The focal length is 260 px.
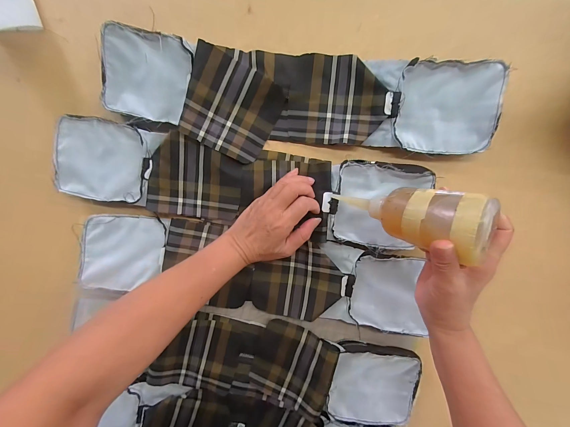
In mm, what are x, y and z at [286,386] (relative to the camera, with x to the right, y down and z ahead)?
(2, 265, 393)

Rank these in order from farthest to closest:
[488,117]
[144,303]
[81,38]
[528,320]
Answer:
[528,320] > [81,38] > [488,117] > [144,303]

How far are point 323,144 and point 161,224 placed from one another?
0.264 meters

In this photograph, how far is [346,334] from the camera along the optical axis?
0.401 m

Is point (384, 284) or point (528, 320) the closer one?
point (384, 284)

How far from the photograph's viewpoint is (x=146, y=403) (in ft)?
1.317

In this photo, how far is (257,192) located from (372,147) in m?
0.176

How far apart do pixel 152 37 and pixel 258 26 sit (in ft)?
0.465

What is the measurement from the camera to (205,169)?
1.221 ft

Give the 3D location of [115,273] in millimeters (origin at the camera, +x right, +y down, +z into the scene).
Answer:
(-256, 90, 388)

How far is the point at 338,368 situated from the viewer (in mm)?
382

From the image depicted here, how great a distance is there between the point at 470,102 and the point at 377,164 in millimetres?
140

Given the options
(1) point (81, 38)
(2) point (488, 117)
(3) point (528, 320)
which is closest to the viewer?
(2) point (488, 117)

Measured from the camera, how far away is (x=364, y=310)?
373mm

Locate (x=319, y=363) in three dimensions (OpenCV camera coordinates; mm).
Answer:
(50, 218, 373)

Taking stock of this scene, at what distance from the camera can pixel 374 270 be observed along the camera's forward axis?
370mm

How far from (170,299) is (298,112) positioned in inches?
11.29

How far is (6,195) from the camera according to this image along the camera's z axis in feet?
1.349

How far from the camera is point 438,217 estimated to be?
23.5cm

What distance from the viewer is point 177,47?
341 mm

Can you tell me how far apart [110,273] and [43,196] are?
0.205m

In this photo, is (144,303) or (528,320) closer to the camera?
(144,303)

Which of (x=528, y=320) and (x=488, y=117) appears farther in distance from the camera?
(x=528, y=320)
